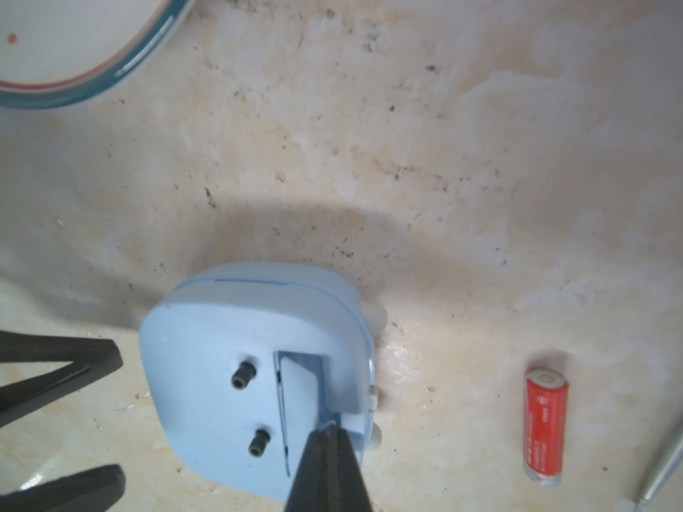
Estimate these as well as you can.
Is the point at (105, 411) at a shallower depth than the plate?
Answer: No
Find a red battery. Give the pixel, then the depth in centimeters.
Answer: (545, 421), 11.5cm
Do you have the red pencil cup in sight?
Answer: No
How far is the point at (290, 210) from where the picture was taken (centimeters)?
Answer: It's roughly 12.0cm from the lens.
